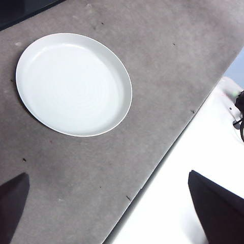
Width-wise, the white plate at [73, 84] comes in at 19 centimeters.
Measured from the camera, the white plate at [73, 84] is 38 centimeters away.
